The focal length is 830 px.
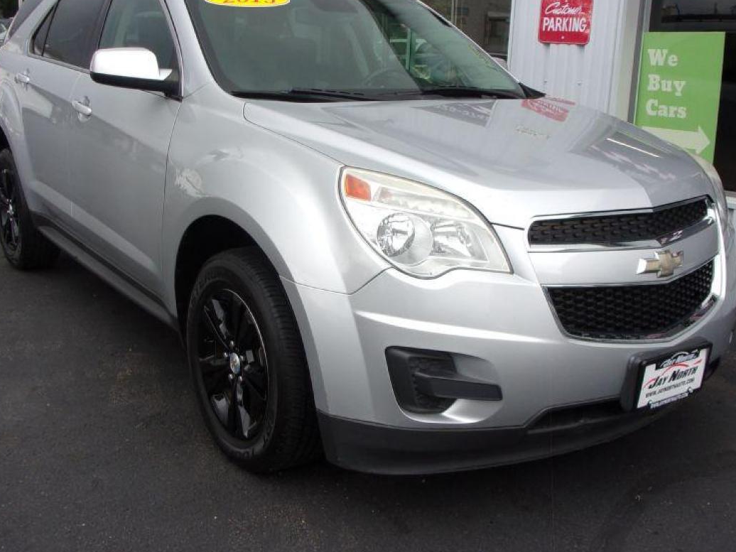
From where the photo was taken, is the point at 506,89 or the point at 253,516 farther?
the point at 506,89

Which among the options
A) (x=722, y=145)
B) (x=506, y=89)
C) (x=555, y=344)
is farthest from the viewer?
(x=722, y=145)

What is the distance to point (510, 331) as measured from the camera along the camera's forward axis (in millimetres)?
2332

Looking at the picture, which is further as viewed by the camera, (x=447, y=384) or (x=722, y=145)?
(x=722, y=145)

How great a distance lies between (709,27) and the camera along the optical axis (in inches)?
224

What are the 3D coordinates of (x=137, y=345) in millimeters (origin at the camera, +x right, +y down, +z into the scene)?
(-1154, 348, 4211)

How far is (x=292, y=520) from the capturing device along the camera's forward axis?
2.75m

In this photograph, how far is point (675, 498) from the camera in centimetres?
292

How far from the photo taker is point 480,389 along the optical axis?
2.37 metres

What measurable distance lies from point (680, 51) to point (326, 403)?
4522mm

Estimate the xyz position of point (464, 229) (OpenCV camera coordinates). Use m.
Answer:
(0.28, -0.14, 2.40)

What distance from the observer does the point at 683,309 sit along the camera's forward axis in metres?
2.71

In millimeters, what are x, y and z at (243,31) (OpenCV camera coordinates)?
(-514, -1009, 3439)

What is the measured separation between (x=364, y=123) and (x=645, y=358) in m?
1.22

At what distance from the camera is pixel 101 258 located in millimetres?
3954

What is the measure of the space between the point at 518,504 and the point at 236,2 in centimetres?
233

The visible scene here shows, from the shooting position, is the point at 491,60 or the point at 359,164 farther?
the point at 491,60

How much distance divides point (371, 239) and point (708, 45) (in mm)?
4279

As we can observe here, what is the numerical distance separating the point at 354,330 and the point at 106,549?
104cm

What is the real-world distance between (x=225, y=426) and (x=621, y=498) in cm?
143

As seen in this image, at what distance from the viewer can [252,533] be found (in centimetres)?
268

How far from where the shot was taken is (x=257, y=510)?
280 centimetres

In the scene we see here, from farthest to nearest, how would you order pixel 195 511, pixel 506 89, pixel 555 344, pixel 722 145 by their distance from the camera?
pixel 722 145 → pixel 506 89 → pixel 195 511 → pixel 555 344
